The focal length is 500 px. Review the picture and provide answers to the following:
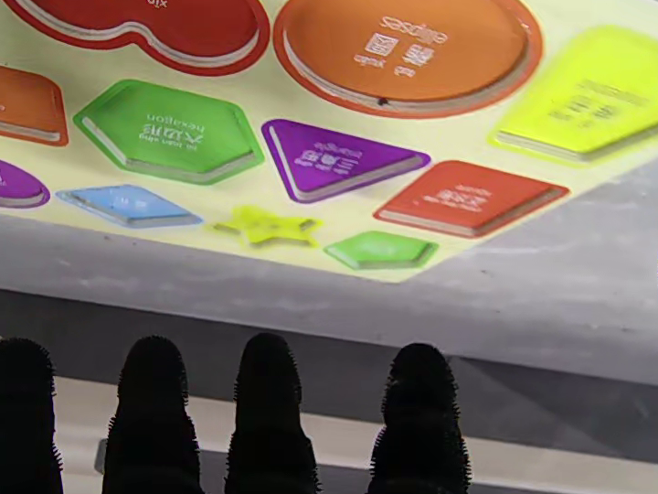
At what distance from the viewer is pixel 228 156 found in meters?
0.166

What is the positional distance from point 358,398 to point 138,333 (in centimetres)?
19.8

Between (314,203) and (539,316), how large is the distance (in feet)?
0.715

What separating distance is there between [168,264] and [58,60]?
0.563 feet

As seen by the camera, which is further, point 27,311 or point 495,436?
point 495,436

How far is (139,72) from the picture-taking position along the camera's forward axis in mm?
126

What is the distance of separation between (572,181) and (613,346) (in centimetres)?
30.7

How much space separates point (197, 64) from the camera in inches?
4.85

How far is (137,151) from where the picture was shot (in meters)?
0.164

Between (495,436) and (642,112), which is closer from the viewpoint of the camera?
(642,112)

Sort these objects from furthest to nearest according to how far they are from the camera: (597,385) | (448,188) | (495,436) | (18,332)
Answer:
(597,385), (495,436), (18,332), (448,188)

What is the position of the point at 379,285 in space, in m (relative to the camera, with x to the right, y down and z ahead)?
(0.028, 0.023, 0.302)

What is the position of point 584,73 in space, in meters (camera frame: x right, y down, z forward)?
(0.060, -0.041, 0.128)

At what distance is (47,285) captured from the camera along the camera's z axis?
33.4 centimetres

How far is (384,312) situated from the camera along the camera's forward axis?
360 millimetres

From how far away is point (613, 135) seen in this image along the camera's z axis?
0.499ft

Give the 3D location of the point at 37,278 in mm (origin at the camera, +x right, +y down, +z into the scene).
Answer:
(-200, 22, 321)

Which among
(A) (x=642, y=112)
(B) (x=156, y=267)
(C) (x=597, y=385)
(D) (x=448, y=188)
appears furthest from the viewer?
(C) (x=597, y=385)

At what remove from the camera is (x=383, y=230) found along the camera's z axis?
0.731ft

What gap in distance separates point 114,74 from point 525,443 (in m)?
0.506

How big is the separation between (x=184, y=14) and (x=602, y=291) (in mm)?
271

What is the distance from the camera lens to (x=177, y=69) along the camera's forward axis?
12.5cm

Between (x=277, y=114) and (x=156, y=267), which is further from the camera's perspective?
(x=156, y=267)
